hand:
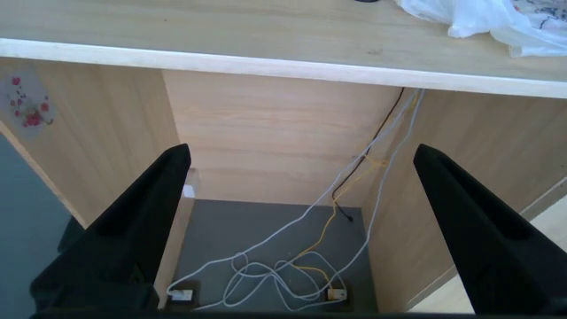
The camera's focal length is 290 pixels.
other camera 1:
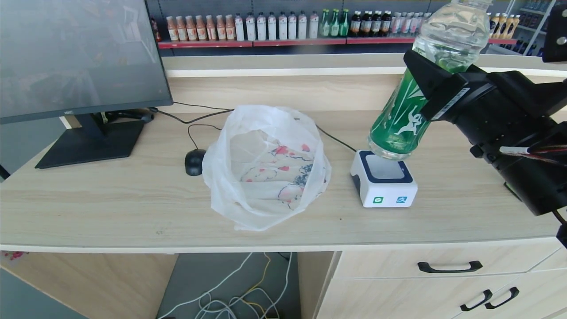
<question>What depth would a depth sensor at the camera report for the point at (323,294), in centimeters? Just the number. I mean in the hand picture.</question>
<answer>108.1</answer>
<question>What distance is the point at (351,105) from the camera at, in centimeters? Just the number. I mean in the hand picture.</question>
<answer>92.6</answer>
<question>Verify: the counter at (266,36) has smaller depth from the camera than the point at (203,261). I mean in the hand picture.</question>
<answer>Yes</answer>
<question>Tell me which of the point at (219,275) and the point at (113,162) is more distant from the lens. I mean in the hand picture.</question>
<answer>point at (219,275)</answer>
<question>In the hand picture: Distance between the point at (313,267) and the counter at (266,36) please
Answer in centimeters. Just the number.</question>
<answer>101.1</answer>
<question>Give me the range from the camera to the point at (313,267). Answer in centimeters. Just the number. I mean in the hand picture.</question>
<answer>113.6</answer>
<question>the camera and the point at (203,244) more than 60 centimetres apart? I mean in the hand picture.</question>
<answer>Yes</answer>
